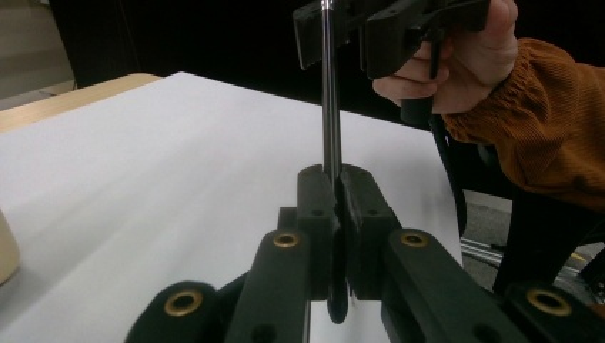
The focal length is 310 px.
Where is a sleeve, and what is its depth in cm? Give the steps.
Position in the image: (538, 117)
Edges: (515, 183), (572, 59)
Span in the image = sqrt((572 - 515)^2 + (183 - 59)^2) = 136 px
Real span: about 12.0 cm
Depth = focal length * real span / span in the image = 310 * 12.0 / 136 = 27.4 cm
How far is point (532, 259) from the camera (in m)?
0.405
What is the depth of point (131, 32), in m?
1.251
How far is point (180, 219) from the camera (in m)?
0.269
